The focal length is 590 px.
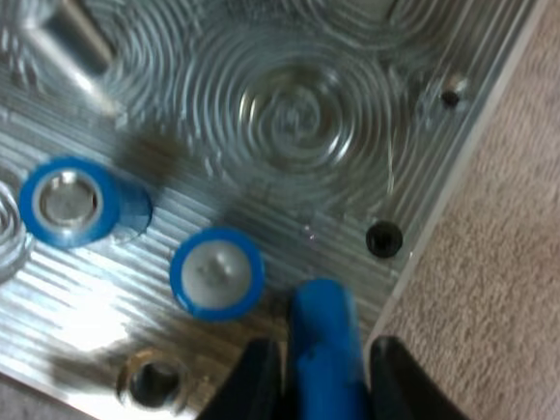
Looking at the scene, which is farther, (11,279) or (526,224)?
(526,224)

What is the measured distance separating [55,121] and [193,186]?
1.54 inches

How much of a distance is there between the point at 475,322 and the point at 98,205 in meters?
0.162

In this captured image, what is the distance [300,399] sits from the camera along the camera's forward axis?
93 millimetres

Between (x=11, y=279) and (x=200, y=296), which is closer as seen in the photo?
(x=200, y=296)

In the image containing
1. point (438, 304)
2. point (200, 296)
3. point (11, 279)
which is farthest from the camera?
point (438, 304)

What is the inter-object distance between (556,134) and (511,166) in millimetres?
22

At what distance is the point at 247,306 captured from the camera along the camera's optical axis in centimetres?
11.2

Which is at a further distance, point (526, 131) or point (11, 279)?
point (526, 131)

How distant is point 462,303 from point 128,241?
130mm

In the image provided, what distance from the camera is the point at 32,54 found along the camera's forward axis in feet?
0.509

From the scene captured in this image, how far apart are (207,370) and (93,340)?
3.0 cm

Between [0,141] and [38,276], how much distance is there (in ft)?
0.118

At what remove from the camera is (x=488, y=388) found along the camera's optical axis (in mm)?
223

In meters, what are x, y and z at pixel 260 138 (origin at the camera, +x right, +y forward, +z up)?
(-0.005, 0.161, 0.020)

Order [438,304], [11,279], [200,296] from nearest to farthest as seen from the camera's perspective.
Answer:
[200,296]
[11,279]
[438,304]

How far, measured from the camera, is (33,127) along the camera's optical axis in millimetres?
155

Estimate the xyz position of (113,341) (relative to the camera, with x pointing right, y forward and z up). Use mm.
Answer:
(-43, 155, -34)

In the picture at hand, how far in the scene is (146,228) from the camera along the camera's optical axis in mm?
155

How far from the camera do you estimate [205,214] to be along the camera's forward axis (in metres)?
0.158

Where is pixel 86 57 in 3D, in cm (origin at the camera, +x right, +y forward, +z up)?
(-4.6, 14.4, 3.7)

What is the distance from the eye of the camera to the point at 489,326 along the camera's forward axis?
223 mm

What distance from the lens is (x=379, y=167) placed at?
0.535 ft
